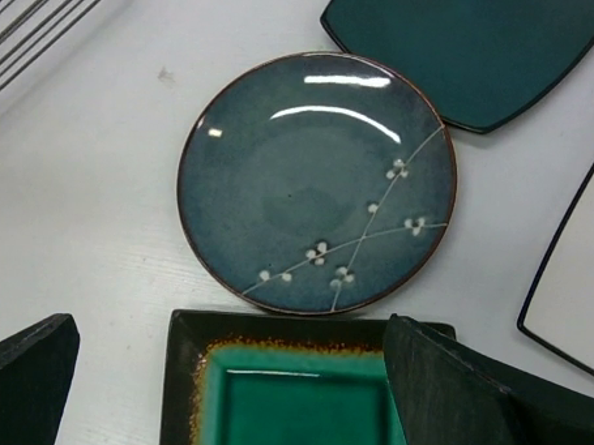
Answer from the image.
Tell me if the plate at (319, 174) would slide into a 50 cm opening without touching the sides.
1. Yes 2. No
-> 1
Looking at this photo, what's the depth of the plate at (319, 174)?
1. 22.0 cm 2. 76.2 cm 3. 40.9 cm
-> 3
